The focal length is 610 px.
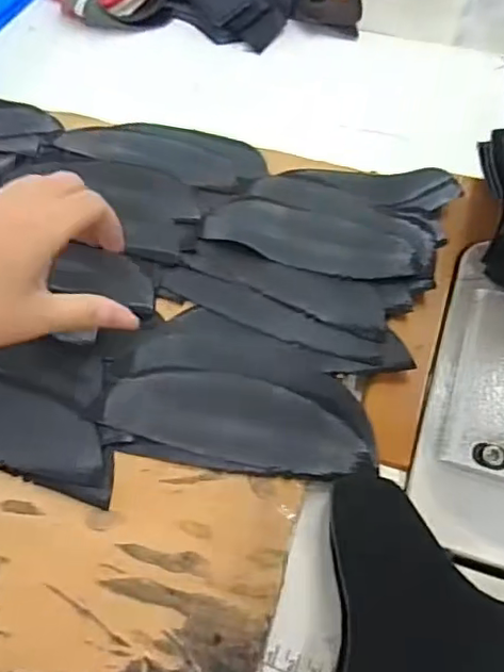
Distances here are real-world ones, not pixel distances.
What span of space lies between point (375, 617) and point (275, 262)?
0.204m

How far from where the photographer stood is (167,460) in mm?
314

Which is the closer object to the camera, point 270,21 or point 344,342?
point 344,342

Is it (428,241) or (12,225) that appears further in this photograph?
(428,241)

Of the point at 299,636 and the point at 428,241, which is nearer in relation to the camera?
the point at 299,636

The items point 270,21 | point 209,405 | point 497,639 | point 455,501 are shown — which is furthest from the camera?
point 270,21

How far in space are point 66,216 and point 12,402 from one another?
105 mm

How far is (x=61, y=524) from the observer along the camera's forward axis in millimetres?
300

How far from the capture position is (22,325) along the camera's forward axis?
304 mm

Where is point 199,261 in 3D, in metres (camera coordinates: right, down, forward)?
(-0.032, -0.047, 0.378)

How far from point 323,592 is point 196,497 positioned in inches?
2.92

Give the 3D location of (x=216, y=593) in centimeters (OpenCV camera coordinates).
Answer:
(-1.5, 11.5, 27.6)

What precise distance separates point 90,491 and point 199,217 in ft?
0.598

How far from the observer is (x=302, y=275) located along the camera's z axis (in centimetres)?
36.5

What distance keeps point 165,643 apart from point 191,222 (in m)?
0.240

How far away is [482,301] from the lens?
0.327 metres

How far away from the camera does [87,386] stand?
0.336m

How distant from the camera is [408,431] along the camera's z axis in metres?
0.314

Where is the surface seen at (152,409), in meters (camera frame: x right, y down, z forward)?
(-0.052, 0.039, 0.326)

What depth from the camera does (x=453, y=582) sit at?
266 mm

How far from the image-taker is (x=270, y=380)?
0.330 metres

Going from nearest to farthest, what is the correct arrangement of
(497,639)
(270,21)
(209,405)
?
(497,639), (209,405), (270,21)
